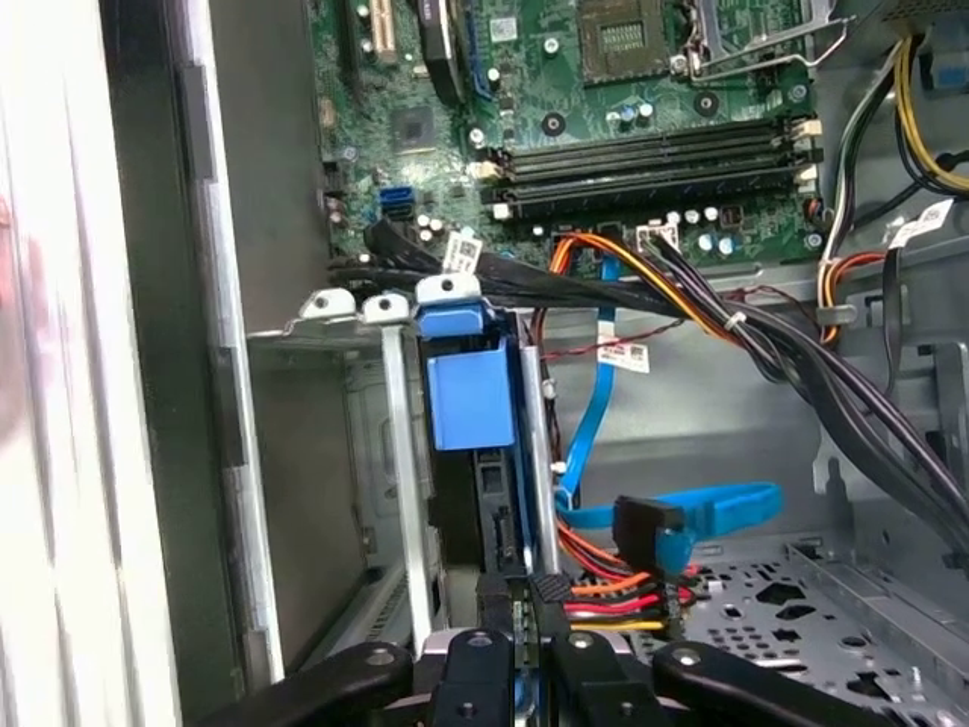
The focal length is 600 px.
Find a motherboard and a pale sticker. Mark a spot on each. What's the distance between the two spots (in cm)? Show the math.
Motherboard: pixel (509, 121), depth ≈ 30.5 cm
Pale sticker: pixel (503, 26), depth ≈ 30.5 cm
Offset across the image ≈ 4.9 cm
Depth offset = 30.5 - 30.5 = 0.0 cm
Straight-line distance = sqrt(offset across the image^2 + depth offset^2) = sqrt(4.9^2 + 0.0^2) = 4.9 cm
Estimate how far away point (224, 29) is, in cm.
20.1
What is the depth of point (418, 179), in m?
0.309
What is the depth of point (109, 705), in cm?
35.3
